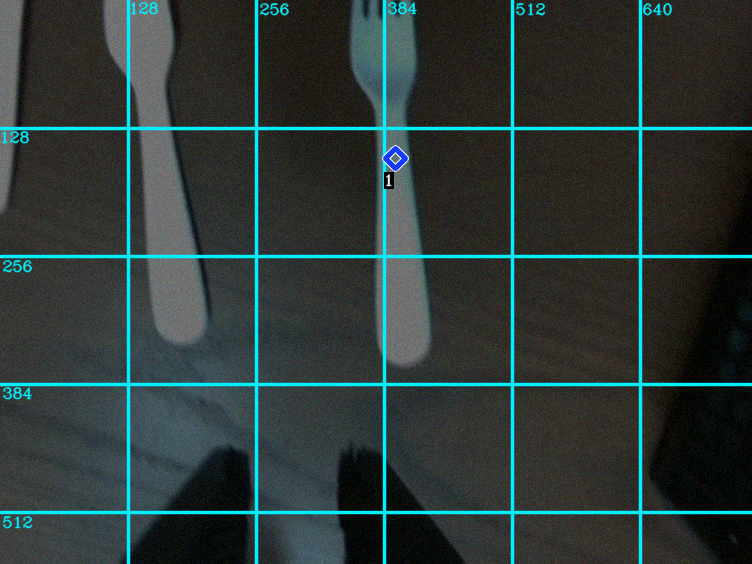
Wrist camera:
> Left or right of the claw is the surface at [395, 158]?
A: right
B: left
A
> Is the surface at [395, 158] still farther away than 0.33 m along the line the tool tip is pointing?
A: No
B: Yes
A
